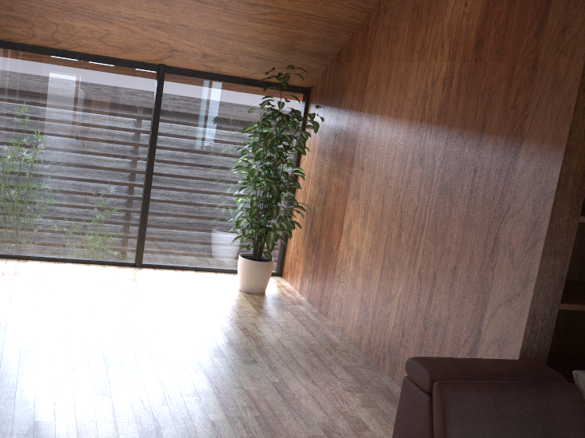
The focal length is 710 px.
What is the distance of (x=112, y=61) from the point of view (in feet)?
16.7

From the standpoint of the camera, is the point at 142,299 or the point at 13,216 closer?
the point at 142,299

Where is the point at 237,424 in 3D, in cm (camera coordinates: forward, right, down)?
(317, -25, 92)

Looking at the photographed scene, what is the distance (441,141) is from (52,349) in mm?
2301

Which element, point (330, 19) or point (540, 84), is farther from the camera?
point (330, 19)

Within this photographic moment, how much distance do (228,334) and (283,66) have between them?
2124 millimetres

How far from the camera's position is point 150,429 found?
2.99m

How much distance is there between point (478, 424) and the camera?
99.1 inches

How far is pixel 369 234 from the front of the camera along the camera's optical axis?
442cm

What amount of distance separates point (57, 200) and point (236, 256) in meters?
1.46

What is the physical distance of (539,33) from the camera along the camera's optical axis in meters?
3.07

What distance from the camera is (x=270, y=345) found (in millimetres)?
4232

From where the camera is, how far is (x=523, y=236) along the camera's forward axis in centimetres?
306

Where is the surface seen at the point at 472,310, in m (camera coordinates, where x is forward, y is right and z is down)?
(3.35, 0.84, 0.43)

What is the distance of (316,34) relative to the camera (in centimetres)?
492

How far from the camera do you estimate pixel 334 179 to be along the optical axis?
501 centimetres

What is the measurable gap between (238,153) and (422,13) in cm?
201

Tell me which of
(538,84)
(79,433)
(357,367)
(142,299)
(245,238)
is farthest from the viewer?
(245,238)

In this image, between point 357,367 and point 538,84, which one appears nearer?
point 538,84

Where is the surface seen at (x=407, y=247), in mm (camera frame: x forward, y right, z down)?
(3969, 637, 160)

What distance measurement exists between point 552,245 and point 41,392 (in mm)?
2305

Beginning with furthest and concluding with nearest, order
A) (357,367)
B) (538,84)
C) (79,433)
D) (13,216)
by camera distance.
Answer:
(13,216)
(357,367)
(538,84)
(79,433)

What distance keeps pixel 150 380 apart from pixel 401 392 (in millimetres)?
1328
